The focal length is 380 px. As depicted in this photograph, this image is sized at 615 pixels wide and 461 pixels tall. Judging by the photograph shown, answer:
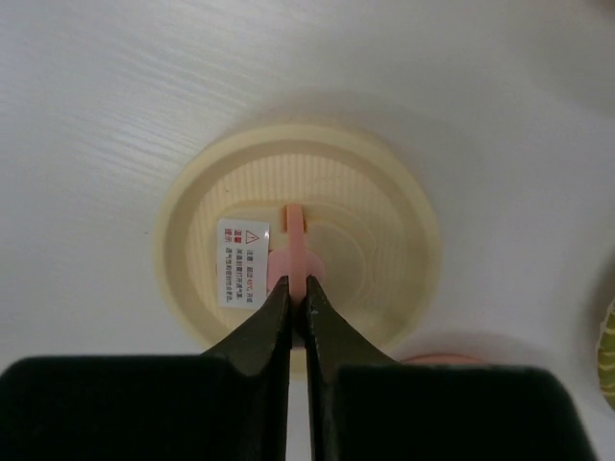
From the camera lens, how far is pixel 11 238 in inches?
7.25

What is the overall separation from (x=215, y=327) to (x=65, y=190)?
0.095 metres

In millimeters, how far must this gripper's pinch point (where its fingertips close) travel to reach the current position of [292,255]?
21

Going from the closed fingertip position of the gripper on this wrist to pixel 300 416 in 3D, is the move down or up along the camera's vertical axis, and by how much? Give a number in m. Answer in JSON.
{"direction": "down", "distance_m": 0.093}

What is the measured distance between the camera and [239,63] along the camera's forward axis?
15.0 cm

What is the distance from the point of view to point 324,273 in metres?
0.145

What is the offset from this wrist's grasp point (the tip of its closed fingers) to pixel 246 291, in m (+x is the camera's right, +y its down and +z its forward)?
(-0.021, 0.003, 0.002)

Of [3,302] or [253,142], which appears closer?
[253,142]

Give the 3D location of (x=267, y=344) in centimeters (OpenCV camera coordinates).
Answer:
(-0.9, 2.5, 8.4)

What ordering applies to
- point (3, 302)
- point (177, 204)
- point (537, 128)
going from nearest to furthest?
1. point (177, 204)
2. point (537, 128)
3. point (3, 302)

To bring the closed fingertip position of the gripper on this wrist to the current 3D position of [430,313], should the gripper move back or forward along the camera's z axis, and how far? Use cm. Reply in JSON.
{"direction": "forward", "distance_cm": 5.0}

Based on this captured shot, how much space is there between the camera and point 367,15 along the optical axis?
0.142 metres

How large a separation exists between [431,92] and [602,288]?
137mm

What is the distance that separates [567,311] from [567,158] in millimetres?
85

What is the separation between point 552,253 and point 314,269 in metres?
0.124

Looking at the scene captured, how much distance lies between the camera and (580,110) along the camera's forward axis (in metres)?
0.155

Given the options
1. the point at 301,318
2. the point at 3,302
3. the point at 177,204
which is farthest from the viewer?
the point at 3,302

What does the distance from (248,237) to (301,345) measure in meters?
0.045

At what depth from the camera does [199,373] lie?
0.111ft

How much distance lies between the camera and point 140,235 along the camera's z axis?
182 mm

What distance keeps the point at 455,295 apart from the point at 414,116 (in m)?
0.094

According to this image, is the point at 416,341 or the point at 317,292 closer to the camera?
the point at 317,292

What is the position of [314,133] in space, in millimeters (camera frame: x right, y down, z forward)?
(2, -34, 126)

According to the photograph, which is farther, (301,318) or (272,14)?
(272,14)

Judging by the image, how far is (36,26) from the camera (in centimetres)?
14.5

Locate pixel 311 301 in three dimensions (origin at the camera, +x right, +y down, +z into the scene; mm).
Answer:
(1, 21, 116)

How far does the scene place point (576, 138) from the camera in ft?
0.524
